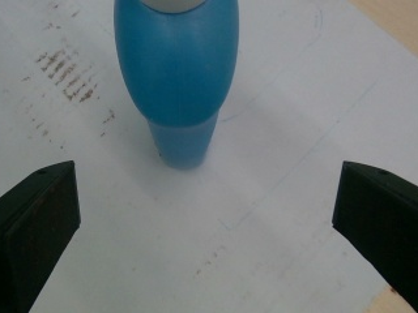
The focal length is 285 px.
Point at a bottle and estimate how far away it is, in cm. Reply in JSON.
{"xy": [175, 72], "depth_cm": 10.9}
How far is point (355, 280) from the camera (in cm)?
24.3
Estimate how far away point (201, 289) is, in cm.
24.6
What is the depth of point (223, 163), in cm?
26.6
